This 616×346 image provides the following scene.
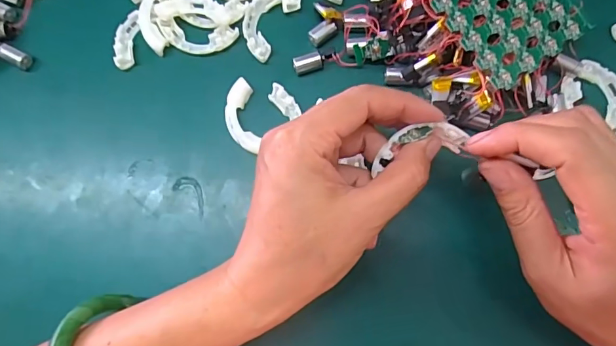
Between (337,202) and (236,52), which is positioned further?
(236,52)

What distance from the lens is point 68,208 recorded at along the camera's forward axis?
307mm

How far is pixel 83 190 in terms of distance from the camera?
0.310 m

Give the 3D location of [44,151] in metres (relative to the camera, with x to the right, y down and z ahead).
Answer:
(-0.183, -0.015, 0.315)

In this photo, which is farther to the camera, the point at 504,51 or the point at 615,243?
the point at 504,51

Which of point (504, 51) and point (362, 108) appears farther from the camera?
point (504, 51)

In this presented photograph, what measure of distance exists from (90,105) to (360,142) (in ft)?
0.645

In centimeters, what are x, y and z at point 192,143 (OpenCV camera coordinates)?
(-8.0, -2.0, 31.5)

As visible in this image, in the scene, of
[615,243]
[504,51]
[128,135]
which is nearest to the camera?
[615,243]

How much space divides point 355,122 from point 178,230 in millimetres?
150

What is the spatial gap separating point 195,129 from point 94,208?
0.086m

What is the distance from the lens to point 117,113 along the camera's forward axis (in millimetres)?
320

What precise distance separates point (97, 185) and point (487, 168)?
0.248 m

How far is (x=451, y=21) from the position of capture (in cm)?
28.4

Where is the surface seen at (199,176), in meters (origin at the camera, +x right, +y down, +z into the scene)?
(-0.075, 0.002, 0.313)

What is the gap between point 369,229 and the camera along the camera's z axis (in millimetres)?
227

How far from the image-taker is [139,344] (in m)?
0.231

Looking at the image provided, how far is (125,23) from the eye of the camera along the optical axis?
0.324m

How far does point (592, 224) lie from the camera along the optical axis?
0.652 feet

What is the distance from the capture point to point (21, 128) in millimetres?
317

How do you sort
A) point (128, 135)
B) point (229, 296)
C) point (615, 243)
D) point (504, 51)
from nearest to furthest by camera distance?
point (615, 243) < point (229, 296) < point (504, 51) < point (128, 135)
